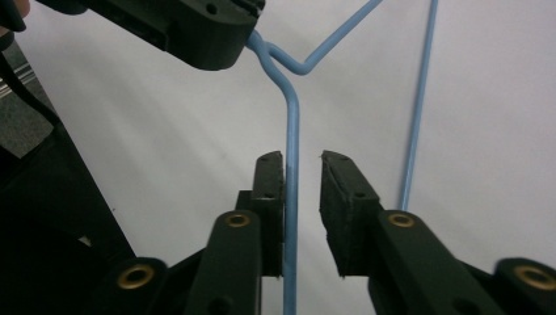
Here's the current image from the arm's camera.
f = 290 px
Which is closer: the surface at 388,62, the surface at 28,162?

surface at 388,62

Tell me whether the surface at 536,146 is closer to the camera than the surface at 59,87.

Yes

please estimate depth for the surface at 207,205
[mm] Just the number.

167

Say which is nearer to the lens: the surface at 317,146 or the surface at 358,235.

surface at 358,235

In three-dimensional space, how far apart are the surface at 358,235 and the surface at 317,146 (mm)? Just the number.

105

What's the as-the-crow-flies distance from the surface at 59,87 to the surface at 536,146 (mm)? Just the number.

320

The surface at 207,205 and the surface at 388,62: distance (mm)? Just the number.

154

